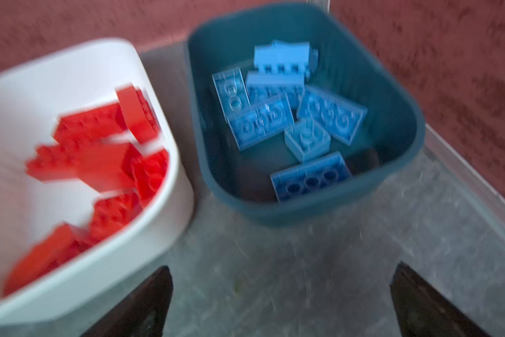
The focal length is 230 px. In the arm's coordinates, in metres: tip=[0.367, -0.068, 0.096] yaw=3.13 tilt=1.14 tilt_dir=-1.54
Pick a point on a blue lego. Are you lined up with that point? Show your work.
Blue lego: pixel (316, 174)
Spot straight below the gripper: (288, 305)
Offset right in the picture: about 0.029 m
Offset up in the picture: about 0.085 m
Picture right, in the arm's axes = (cos(yaw), sin(yaw)) = (cos(3.13), sin(3.13)) = (-1.000, 0.012)
Picture up, in the arm's axes = (-sin(yaw), cos(yaw)) = (-0.012, -1.000)
Move = offset right * picture right + offset up * picture up = 0.029 * (-1.000, 0.012) + 0.085 * (-0.012, -1.000) = (-0.030, -0.085) m
New position = tip + move = (0.367, -0.068) + (-0.030, -0.085) = (0.337, -0.153) m
Distance to move = sqrt((-0.030)^2 + (-0.085)^2) = 0.090 m
Lined up (within 0.02 m)? 0.090 >= 0.02, so no
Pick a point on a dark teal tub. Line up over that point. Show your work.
Dark teal tub: pixel (388, 142)
Spot straight below the gripper: (288, 305)
Offset right in the picture: about 0.095 m
Offset up in the picture: about 0.110 m
Picture right, in the arm's axes = (cos(yaw), sin(yaw)) = (cos(3.13), sin(3.13)) = (-1.000, 0.012)
Picture up, in the arm's axes = (-sin(yaw), cos(yaw)) = (-0.012, -1.000)
Move = offset right * picture right + offset up * picture up = 0.095 * (-1.000, 0.012) + 0.110 * (-0.012, -1.000) = (-0.096, -0.109) m
New position = tip + move = (0.367, -0.068) + (-0.096, -0.109) = (0.271, -0.177) m
Distance to move = sqrt((-0.096)^2 + (-0.109)^2) = 0.145 m
Lined up before the move (within 0.02 m)? 0.145 >= 0.02, so no
